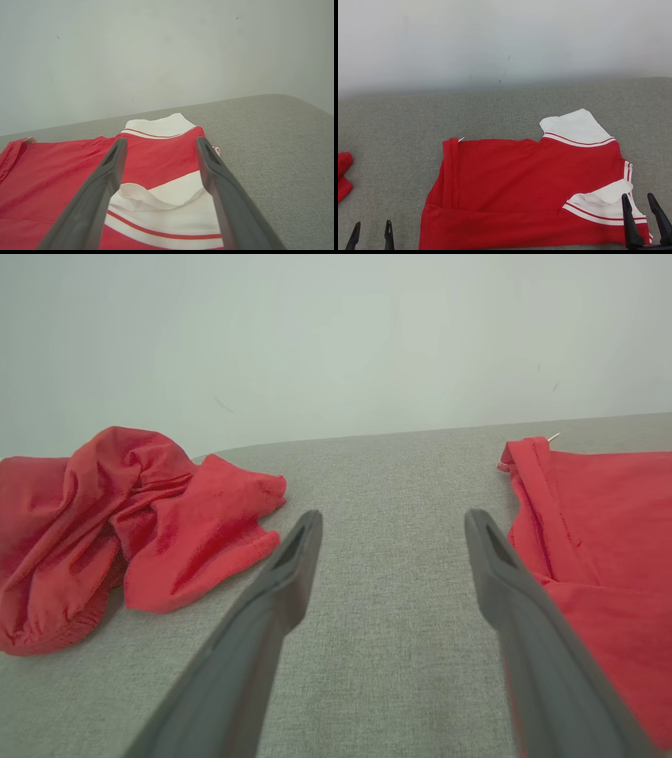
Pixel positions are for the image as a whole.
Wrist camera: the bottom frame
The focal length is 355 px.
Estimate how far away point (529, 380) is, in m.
0.606
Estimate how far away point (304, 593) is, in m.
0.088
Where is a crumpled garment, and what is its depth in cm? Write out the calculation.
Pixel: (104, 531)
Edges: (87, 443), (145, 610)
Size in pixels = sqrt((145 - 87)**2 + (610 - 443)**2) = 177 px
Physical size ~ 11.9 cm
Depth = focal length * physical size / size in pixels = 355 * 11.9 / 177 = 23.9 cm
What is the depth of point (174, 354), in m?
0.571
